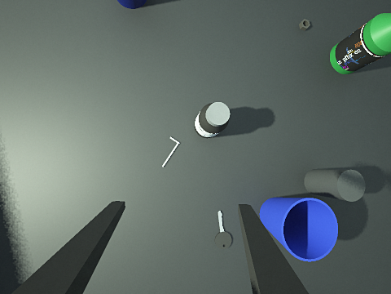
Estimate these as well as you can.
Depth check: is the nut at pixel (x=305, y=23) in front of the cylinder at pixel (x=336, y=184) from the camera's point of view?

no

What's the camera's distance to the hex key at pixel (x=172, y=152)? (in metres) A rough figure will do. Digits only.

0.40

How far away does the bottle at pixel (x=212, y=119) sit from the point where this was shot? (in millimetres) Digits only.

313

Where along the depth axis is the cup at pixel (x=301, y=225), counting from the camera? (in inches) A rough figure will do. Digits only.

15

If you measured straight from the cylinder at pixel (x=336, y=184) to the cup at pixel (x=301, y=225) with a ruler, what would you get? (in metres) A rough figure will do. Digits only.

0.09

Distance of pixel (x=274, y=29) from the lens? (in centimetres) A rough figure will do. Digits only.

44

